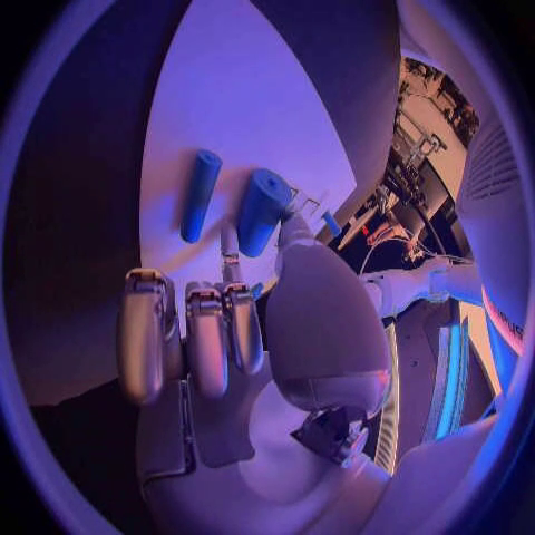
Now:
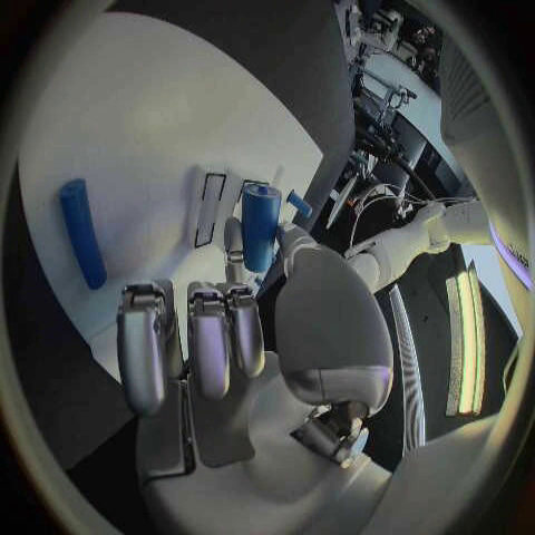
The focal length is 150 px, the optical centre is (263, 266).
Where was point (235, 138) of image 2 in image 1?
[310, 162]
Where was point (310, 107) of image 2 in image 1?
[359, 149]
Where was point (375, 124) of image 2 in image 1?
[401, 165]
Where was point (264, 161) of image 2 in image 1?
[319, 182]
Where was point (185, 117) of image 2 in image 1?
[291, 137]
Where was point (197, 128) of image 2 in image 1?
[294, 148]
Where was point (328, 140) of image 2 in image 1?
[363, 175]
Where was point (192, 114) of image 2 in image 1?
[295, 136]
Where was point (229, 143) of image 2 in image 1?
[305, 164]
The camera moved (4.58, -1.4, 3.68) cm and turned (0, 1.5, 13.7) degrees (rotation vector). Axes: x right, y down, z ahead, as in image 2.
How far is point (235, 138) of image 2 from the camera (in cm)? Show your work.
Match in image 1: (310, 162)
Lens distortion: too large to triangulate
Depth ≈ 10.3 cm
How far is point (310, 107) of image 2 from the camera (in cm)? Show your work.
Match in image 1: (359, 149)
Lens distortion: too large to triangulate
Depth ≈ 14.4 cm
